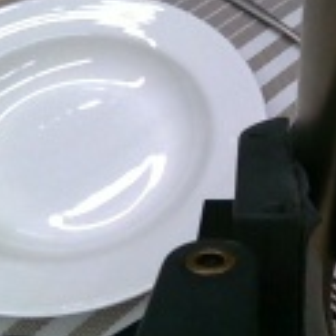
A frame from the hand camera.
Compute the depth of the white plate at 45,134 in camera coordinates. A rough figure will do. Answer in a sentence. The white plate at 45,134 sits about 359 mm away.
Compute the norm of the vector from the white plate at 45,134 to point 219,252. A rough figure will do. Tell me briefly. Straight line: 297 mm.
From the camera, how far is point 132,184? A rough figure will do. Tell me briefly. 336 mm, roughly.
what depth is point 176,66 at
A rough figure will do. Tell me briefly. 360 mm, roughly.
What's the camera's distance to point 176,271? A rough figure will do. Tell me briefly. Close to 71 mm.
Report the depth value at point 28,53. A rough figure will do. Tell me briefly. Maybe 374 mm.
